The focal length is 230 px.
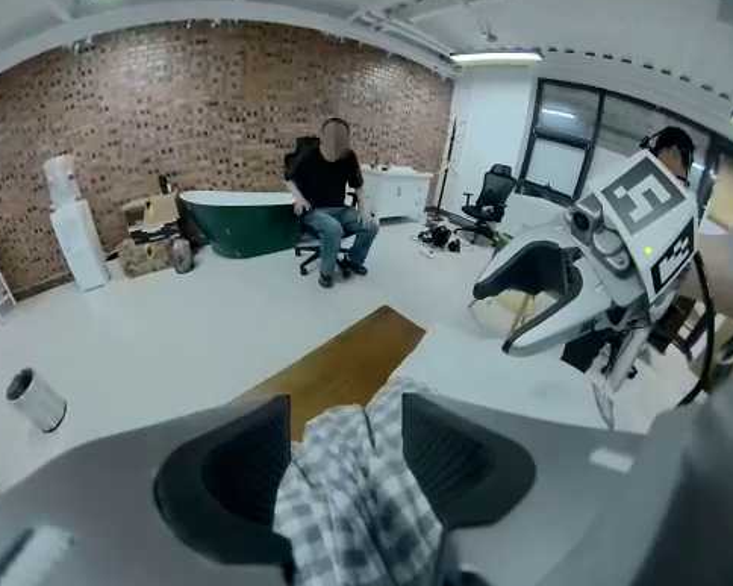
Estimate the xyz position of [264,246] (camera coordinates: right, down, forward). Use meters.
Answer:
(-1.132, -0.525, 2.361)

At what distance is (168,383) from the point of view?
1030mm

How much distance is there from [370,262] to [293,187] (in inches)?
45.96

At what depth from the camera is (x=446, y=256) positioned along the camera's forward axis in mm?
2911

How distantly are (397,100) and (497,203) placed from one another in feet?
7.989

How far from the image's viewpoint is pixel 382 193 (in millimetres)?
3312

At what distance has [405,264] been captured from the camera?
2585 mm

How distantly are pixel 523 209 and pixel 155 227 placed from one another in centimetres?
320.0

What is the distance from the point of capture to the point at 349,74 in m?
2.476

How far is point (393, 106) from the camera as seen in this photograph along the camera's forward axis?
3.158m

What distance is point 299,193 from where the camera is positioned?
1.724 meters

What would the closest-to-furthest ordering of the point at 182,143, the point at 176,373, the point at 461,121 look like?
the point at 176,373
the point at 182,143
the point at 461,121

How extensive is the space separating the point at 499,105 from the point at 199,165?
4998mm

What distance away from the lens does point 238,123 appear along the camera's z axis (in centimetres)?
204.6

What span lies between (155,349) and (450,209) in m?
5.104

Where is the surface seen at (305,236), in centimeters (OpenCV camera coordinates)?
(-77.1, -71.3, 277.5)

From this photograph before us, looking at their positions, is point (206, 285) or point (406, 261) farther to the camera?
point (406, 261)

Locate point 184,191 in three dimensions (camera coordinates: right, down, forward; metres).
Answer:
(-2.103, -1.185, 2.048)

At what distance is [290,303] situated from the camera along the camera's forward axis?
178.8cm

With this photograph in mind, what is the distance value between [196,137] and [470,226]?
4326mm

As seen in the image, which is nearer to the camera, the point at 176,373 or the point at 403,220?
the point at 176,373

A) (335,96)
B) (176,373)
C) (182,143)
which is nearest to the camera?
(176,373)

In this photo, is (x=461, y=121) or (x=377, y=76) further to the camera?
(x=461, y=121)
